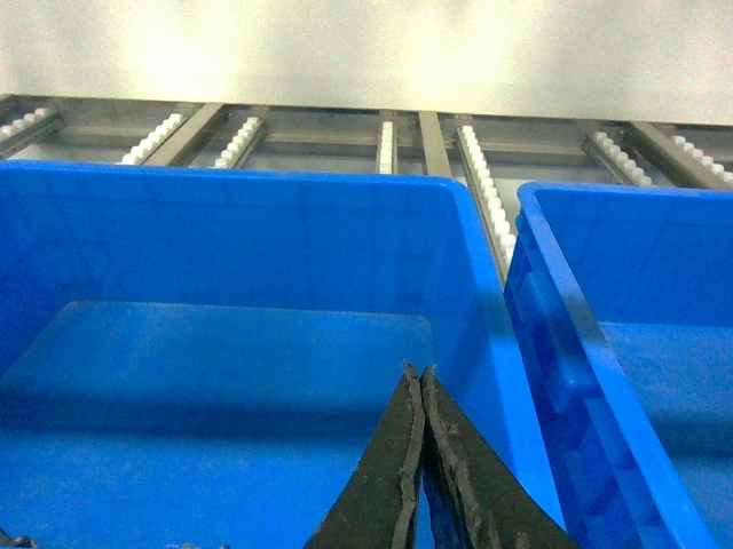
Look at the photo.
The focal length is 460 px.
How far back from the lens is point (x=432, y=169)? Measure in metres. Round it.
0.77 m
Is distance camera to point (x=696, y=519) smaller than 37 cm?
yes
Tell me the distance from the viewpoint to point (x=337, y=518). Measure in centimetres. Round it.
6 cm
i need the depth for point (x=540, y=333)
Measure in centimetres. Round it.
32 cm
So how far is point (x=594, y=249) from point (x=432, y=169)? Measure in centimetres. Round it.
38 cm
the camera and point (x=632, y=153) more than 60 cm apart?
yes
